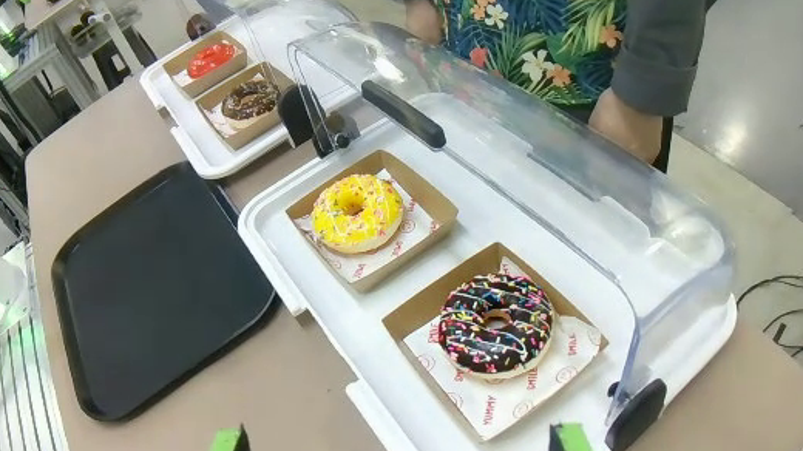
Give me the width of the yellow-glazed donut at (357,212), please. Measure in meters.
0.09 m

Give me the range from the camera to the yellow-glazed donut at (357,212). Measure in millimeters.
574 mm

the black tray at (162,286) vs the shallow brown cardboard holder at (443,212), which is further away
the black tray

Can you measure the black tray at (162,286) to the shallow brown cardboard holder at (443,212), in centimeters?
34 cm

